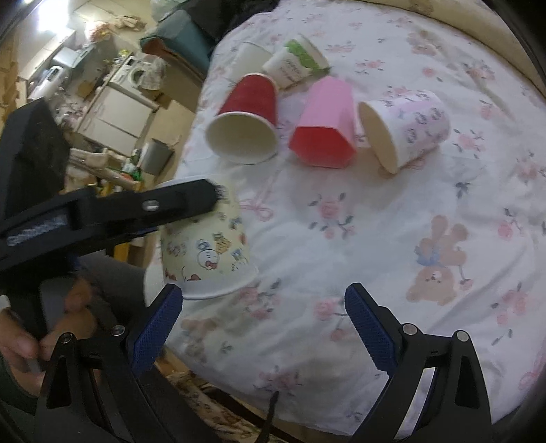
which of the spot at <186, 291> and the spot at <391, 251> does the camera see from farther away The spot at <391, 251> sits farther back.
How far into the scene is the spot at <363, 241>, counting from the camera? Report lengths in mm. I'd say 182 millimeters.
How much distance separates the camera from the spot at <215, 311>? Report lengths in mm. It's roughly 230 millimeters from the lens.
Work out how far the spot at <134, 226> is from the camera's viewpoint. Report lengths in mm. Close to 84 millimeters.
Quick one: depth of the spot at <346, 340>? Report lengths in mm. Around 154 millimeters.
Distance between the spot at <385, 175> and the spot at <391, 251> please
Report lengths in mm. approx 75 millimeters
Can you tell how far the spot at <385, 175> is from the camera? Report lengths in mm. It's about 186 millimeters away.
